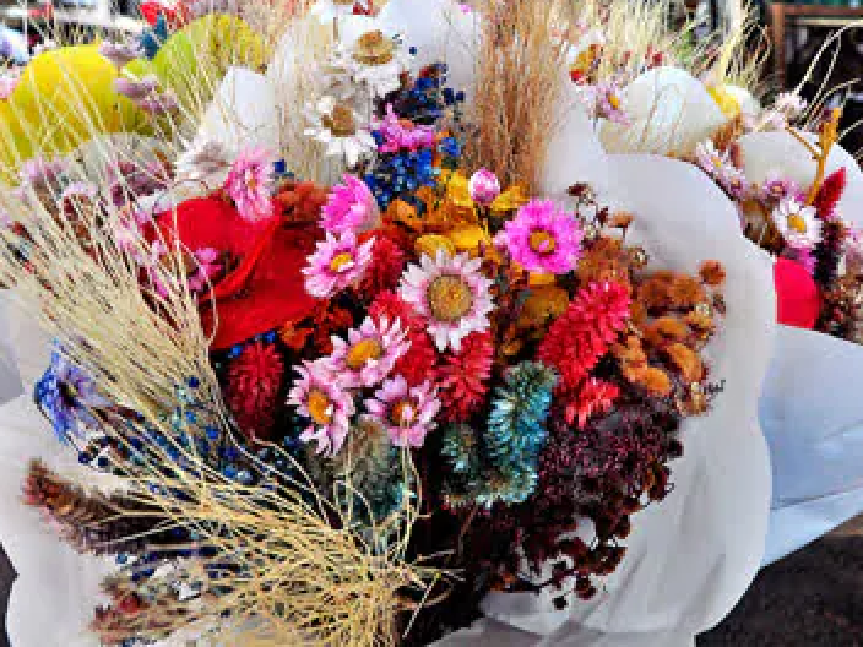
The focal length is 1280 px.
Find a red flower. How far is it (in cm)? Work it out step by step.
Position in the image: (251, 270)
Opposite edges: (187, 202), (290, 319)
Size in pixels = sqrt((290 - 187)**2 + (319 - 202)**2) = 156 px
Actual size ~ 10.1 cm
Depth = focal length * actual size / size in pixels = 1280 * 10.1 / 156 = 82.9 cm
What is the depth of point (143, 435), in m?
0.80
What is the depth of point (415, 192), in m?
0.85
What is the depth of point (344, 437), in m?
0.76
